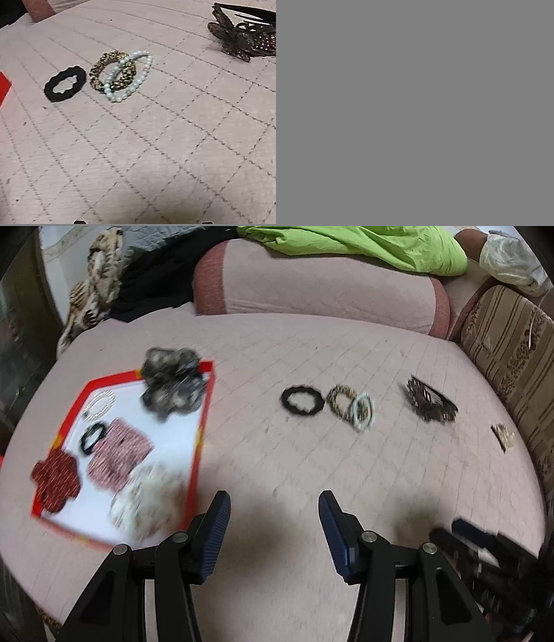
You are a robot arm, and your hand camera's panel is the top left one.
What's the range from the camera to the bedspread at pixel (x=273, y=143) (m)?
0.162
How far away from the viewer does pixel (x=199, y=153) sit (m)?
0.180
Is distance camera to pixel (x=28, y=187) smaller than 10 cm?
no
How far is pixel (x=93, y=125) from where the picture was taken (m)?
0.243
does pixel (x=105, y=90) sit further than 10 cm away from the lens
yes
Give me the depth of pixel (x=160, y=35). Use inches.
12.2
